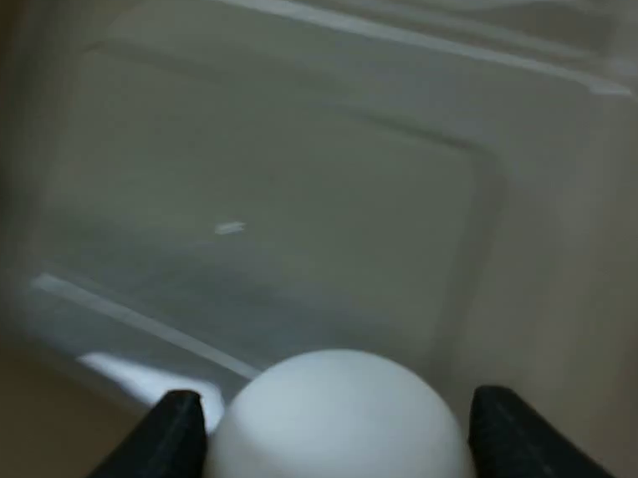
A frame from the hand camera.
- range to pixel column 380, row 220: 0.256 m
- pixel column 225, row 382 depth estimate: 0.269 m
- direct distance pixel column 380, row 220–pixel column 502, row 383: 0.066 m
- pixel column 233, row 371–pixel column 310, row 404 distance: 0.166 m
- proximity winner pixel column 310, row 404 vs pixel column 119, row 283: pixel column 310, row 404
